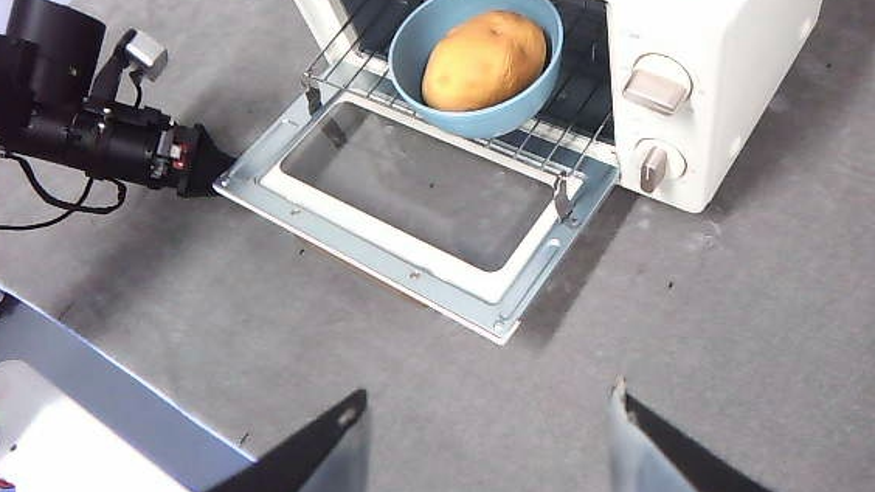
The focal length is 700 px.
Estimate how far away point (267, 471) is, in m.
0.095
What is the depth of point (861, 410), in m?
0.442
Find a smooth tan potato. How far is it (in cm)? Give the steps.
Position in the image: (494, 53)
Opposite edges: (422, 92), (542, 31)
Size in the image = sqrt((542 - 422)**2 + (92 - 31)**2) = 135 px
Physical size ~ 9.0 cm
Depth = focal length * physical size / size in the image = 700 * 9.0 / 135 = 46.7 cm
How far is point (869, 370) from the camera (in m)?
0.454
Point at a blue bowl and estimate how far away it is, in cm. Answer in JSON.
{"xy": [427, 25], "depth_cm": 50.0}
